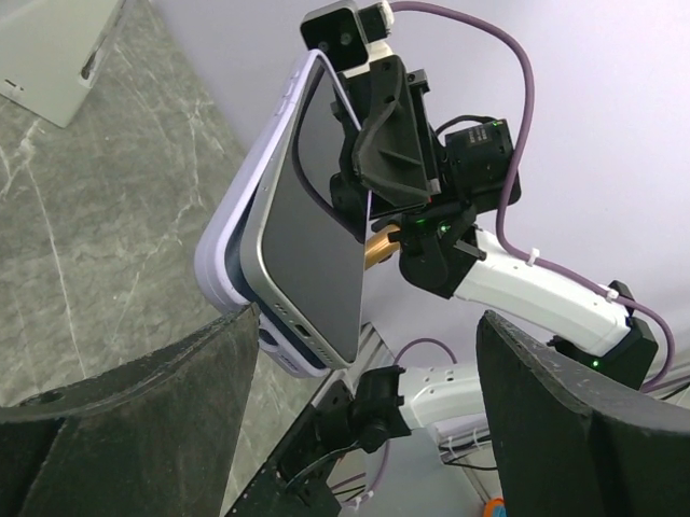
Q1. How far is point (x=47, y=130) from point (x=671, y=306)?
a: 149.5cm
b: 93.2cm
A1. b: 93.2cm

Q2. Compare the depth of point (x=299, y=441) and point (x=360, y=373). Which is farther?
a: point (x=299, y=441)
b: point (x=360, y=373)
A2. b: point (x=360, y=373)

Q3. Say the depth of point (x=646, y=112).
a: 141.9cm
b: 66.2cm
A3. b: 66.2cm

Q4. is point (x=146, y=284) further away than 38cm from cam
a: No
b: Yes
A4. b: Yes

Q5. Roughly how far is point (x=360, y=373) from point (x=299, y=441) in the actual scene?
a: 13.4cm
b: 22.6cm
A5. b: 22.6cm

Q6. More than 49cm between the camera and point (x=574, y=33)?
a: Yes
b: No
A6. a: Yes

